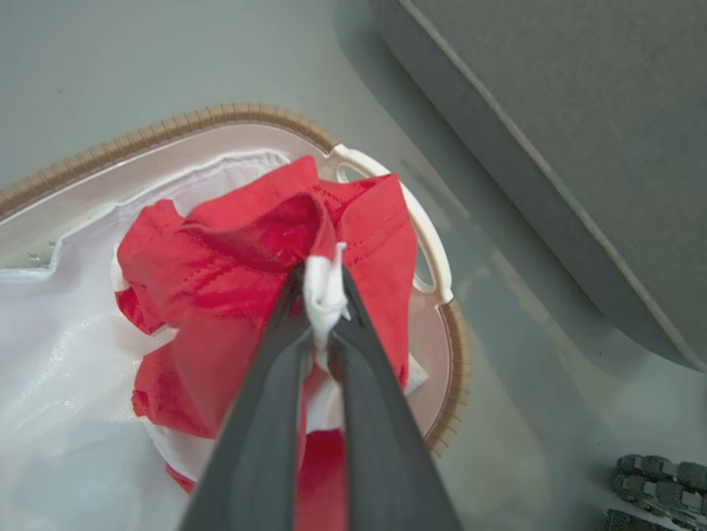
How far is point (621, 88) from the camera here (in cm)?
25.8

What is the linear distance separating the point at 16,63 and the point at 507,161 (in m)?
0.485

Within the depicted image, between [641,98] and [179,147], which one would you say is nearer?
[179,147]

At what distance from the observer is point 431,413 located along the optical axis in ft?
0.729

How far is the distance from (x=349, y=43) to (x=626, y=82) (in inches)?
12.01

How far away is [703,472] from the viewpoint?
0.321 meters

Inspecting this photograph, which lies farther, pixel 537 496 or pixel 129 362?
pixel 537 496

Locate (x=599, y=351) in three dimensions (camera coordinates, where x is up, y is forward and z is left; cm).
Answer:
(-10.5, 47.3, -30.0)

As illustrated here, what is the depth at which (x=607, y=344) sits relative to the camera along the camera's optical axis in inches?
18.85

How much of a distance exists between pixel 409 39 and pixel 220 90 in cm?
19.9

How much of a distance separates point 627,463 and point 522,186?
300mm

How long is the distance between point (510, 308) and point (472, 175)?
16.5cm

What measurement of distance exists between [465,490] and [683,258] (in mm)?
281

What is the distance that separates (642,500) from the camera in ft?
1.234

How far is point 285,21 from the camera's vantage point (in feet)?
1.353

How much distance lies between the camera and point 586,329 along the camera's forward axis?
47.3 centimetres

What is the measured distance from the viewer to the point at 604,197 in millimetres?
312

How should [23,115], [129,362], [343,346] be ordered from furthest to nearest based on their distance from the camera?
[23,115] > [129,362] > [343,346]

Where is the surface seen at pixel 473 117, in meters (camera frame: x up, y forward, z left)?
(0.144, 0.360, -0.116)

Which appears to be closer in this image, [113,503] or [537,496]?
[113,503]

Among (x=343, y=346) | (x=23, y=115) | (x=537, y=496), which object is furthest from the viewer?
(x=537, y=496)

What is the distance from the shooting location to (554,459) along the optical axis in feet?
1.372

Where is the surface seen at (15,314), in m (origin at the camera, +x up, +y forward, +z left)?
(-0.029, 0.184, 0.196)
